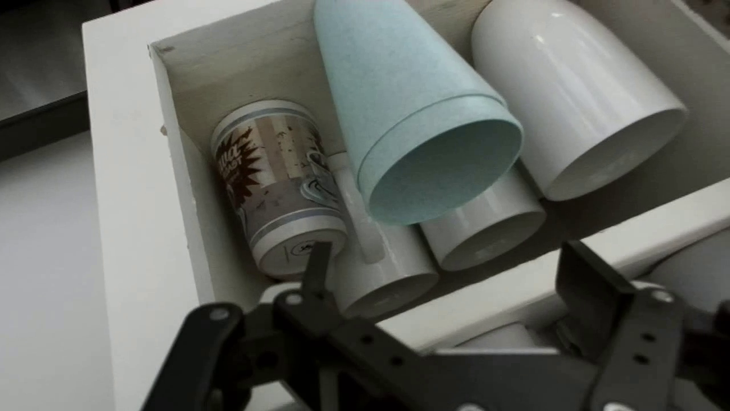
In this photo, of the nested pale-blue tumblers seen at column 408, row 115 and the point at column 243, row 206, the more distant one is the point at column 243, row 206.
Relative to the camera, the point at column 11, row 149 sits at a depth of 55.2 cm.
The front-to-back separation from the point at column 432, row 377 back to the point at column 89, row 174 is 52.3 cm.
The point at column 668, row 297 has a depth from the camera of 11.4 cm.
